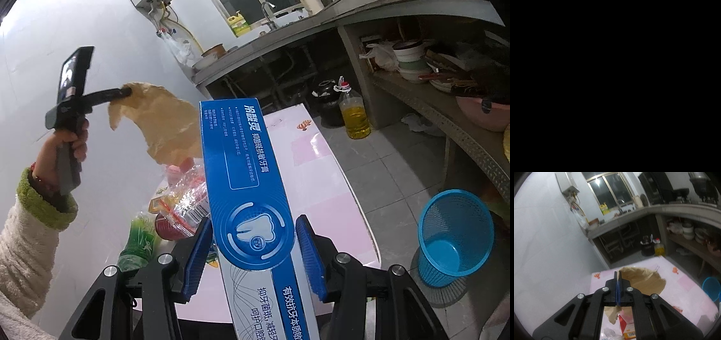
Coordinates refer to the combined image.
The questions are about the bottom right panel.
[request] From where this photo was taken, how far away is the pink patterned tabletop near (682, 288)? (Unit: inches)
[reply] About 10.2 in
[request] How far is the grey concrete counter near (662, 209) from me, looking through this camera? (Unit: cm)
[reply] About 63.1 cm
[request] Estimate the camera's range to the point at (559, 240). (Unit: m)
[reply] About 0.443 m
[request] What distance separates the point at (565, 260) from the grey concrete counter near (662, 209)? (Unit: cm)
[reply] About 96.7 cm
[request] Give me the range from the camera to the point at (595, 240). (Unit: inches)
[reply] About 48.1 in
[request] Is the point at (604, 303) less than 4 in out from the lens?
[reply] Yes
